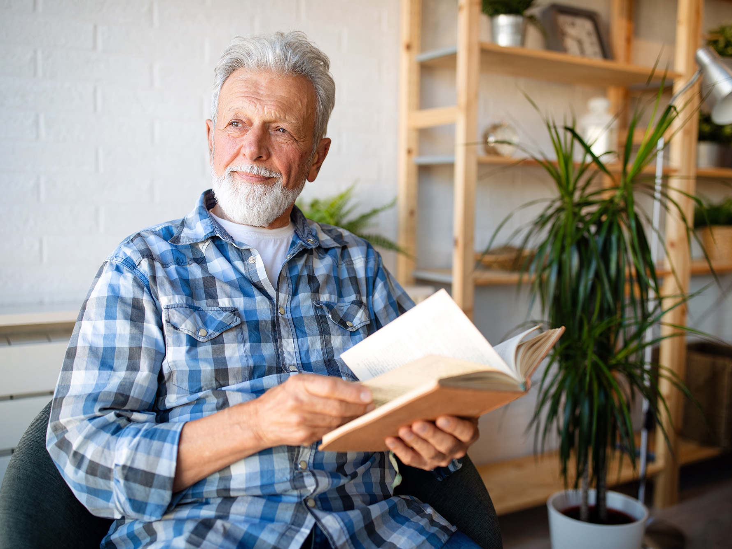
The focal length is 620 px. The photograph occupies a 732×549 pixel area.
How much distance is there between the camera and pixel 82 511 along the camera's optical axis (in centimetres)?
107

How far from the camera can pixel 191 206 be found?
2.10 metres

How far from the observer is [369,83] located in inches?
94.0

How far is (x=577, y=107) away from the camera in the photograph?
289 cm

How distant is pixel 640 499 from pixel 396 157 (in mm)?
1664

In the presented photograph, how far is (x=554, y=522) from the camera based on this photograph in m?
1.94

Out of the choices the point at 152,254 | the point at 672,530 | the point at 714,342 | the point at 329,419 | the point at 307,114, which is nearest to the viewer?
the point at 329,419

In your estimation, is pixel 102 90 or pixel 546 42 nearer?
pixel 102 90

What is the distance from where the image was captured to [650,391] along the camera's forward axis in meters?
1.98

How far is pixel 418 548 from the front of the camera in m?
1.12

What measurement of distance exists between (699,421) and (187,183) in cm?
262

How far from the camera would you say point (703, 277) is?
3.44m

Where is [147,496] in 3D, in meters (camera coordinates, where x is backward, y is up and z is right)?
(-0.98, -0.35, -0.35)

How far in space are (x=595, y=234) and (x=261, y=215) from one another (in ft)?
3.24

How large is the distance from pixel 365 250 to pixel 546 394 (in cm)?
74

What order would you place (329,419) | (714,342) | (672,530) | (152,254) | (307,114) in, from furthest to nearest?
(714,342), (672,530), (307,114), (152,254), (329,419)

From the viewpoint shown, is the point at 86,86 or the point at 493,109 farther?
the point at 493,109

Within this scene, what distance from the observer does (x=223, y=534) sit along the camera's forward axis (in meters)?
1.01

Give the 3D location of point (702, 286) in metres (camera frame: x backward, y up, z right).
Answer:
(-3.43, -0.07, 1.86)

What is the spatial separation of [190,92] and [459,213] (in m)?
1.00

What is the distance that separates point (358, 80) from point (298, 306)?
136cm

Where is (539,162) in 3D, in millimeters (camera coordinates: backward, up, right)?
(-1785, 322, 500)

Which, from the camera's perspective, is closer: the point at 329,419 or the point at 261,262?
the point at 329,419
